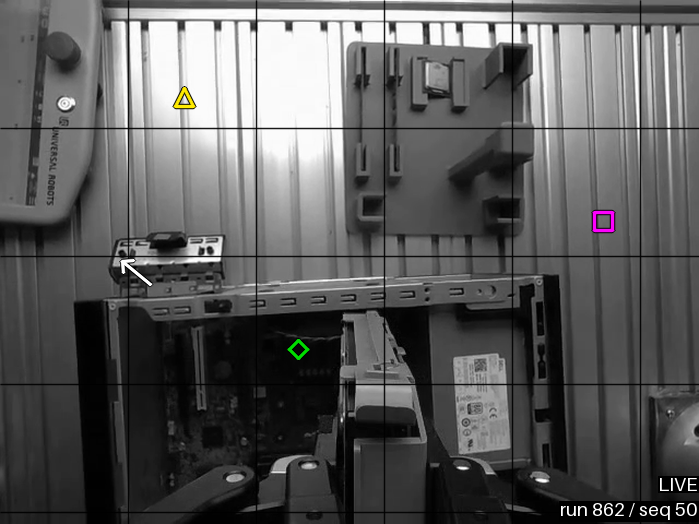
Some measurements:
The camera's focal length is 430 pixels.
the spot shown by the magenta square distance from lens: 20.4 inches
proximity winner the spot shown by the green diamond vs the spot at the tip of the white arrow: the spot at the tip of the white arrow
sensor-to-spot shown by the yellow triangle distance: 18.9 inches
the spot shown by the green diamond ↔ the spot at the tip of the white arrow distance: 7.9 inches
